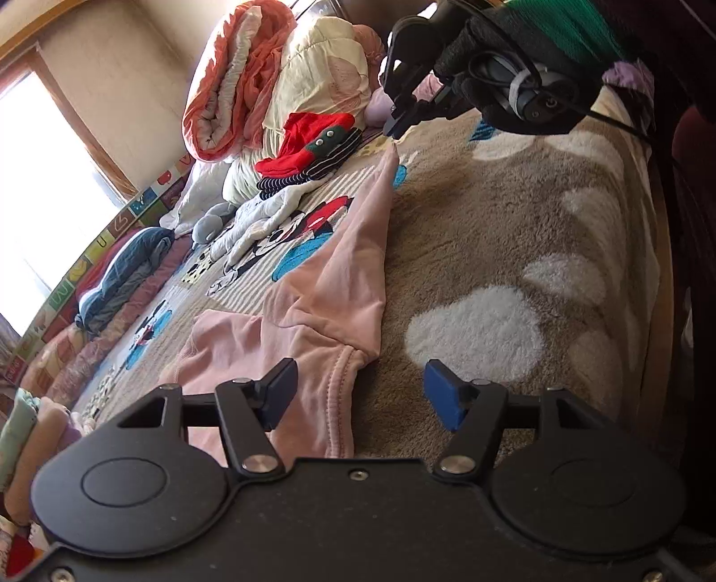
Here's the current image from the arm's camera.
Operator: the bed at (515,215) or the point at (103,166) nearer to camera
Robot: the bed at (515,215)
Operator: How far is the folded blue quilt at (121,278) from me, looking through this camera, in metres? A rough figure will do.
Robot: approx. 1.12 metres
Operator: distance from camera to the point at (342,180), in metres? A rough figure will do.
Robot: approx. 0.56 metres
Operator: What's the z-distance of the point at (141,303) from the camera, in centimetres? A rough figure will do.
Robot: approx. 111 centimetres
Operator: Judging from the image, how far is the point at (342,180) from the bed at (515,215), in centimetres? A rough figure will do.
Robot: approx. 40 centimetres
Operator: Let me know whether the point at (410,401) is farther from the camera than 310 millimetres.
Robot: no
